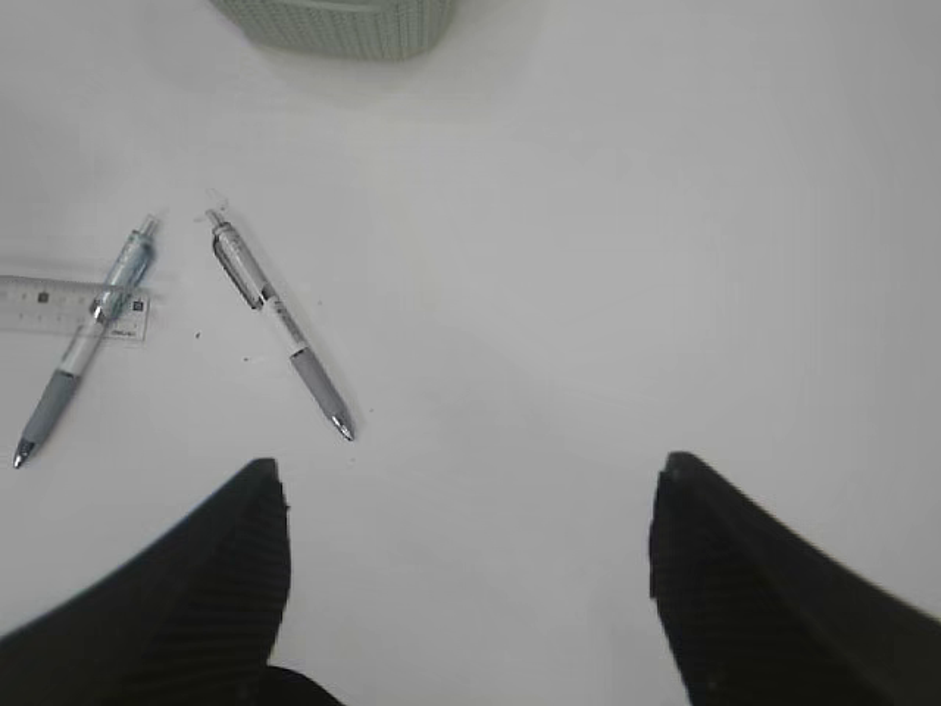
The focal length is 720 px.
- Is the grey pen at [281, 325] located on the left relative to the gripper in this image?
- yes
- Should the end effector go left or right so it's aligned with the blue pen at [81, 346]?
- left
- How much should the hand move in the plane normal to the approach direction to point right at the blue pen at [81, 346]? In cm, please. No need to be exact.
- left 20 cm and down 10 cm
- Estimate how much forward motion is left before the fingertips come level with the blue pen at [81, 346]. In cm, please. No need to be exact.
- 26 cm
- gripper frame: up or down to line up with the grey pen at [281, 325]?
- down
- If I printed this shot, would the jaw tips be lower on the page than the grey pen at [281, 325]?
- yes
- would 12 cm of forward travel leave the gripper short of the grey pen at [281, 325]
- yes
